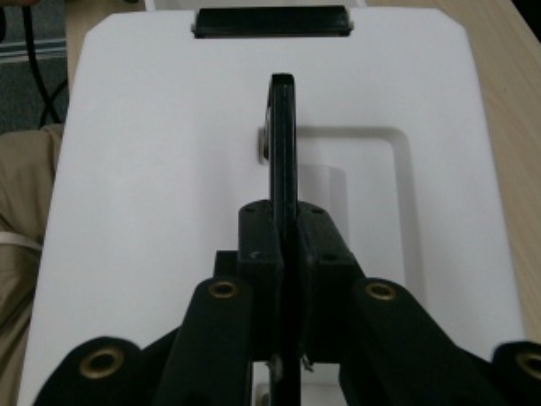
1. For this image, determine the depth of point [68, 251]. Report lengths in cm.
13.7 cm
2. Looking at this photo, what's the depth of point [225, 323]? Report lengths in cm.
6.1 cm
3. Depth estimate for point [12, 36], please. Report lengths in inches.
46.5 in
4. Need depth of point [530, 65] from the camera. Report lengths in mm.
490 mm
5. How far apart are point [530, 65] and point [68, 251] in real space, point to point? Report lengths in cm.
57.2 cm
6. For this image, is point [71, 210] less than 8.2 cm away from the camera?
no
